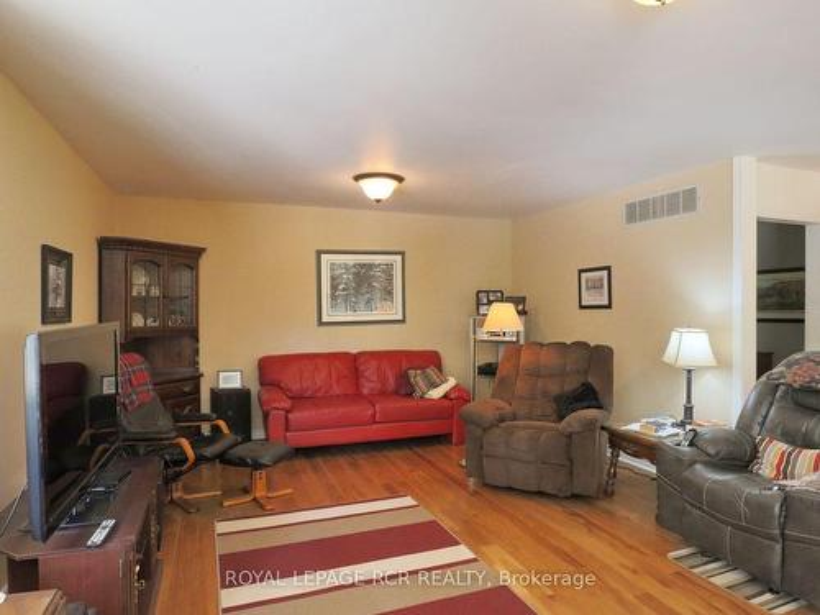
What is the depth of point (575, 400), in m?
3.94
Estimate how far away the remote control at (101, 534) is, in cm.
185.3
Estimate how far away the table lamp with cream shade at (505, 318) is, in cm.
482.8
